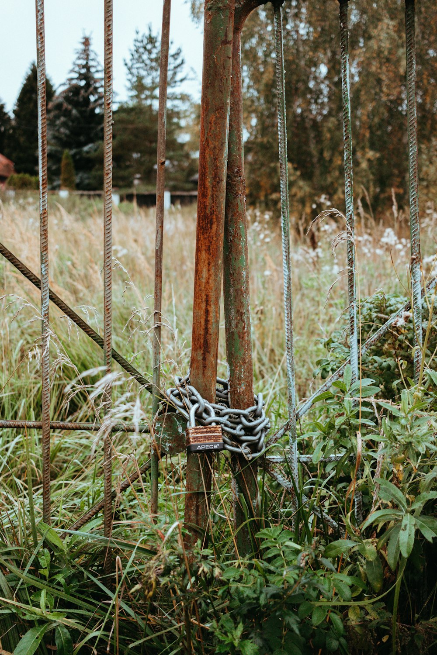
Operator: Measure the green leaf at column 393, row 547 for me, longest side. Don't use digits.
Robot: Six centimetres.
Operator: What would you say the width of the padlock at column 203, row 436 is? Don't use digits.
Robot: Six centimetres.
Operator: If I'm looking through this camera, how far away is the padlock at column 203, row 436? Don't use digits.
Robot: Ninety-five centimetres.
